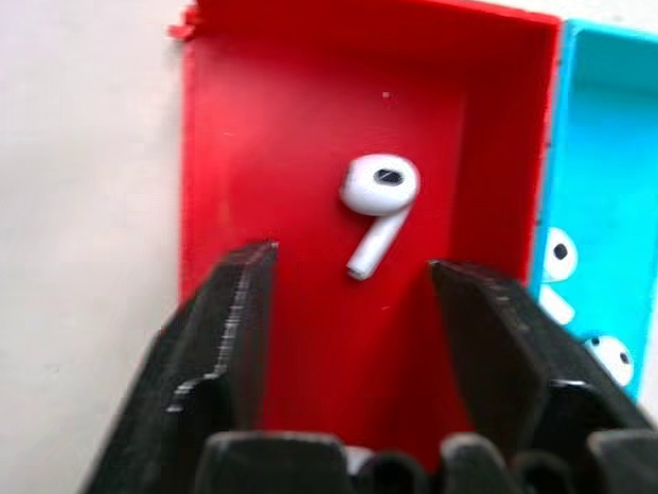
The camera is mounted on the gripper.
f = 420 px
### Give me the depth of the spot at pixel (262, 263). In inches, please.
3.6 inches

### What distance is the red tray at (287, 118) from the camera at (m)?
0.101 meters

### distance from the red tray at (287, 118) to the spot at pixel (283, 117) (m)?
0.001 meters

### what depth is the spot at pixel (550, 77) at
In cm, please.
8.3 centimeters

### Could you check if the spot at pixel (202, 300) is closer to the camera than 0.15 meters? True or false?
True

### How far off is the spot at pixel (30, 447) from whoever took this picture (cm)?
10.1 centimeters

